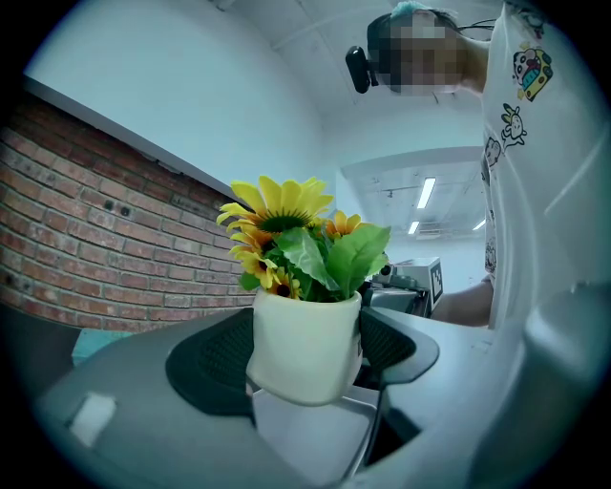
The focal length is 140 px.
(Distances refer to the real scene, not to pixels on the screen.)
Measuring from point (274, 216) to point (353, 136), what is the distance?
1.686 metres

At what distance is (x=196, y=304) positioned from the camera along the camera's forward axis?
0.503m

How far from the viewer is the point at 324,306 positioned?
6.8cm

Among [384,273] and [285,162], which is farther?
[285,162]

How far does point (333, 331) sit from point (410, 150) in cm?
147.3

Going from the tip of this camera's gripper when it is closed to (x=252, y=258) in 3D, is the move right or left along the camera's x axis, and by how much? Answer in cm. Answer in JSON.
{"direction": "left", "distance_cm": 4.1}

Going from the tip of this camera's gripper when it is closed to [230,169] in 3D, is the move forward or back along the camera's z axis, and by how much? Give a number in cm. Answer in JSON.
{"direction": "forward", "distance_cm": 43.6}

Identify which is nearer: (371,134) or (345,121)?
(371,134)

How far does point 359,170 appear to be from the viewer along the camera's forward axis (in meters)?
1.300

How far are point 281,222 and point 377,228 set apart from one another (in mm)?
56

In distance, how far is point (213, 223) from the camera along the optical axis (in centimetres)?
60.5

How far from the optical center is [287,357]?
0.067m

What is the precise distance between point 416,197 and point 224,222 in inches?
154.15

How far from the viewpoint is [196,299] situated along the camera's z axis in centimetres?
50.6

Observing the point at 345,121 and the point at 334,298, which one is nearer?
the point at 334,298

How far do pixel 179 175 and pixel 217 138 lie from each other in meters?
0.223

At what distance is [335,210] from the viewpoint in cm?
107.0

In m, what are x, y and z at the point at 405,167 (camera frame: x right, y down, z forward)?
(0.928, -0.708, 1.123)

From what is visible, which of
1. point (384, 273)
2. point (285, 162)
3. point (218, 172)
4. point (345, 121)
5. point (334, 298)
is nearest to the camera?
point (334, 298)

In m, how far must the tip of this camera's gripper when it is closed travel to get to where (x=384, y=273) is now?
0.147

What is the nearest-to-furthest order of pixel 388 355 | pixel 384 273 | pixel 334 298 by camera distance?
pixel 388 355, pixel 334 298, pixel 384 273

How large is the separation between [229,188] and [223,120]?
0.331 m

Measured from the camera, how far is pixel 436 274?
159mm

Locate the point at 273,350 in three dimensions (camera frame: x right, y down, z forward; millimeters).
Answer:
(-19, 62, 69)

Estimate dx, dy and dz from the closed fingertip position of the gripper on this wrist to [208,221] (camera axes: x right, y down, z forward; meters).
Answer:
(-0.464, -0.150, 0.474)

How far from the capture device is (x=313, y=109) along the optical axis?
1346mm

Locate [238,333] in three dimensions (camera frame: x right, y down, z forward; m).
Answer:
(-0.036, 0.047, 0.062)
